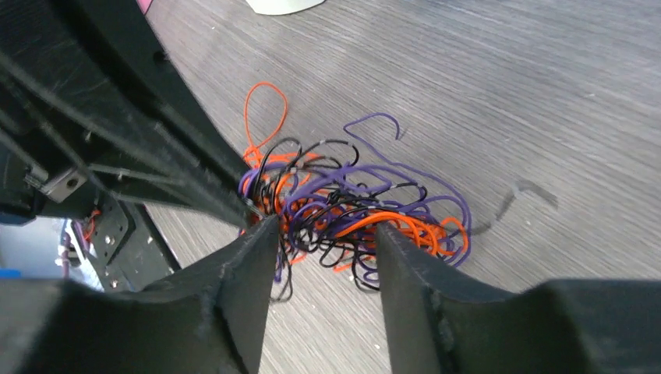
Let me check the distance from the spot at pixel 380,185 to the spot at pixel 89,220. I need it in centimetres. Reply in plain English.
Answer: The distance is about 39.7 centimeters.
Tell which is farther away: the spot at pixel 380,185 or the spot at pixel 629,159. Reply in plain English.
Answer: The spot at pixel 380,185, it's more distant.
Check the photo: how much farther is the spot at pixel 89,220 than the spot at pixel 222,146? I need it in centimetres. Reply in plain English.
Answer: Roughly 27.7 centimeters.
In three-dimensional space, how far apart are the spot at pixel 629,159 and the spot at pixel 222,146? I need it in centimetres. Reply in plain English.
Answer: I get 21.3 centimeters.
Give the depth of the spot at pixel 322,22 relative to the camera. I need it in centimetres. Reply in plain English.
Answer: It's roughly 30.9 centimeters from the lens.
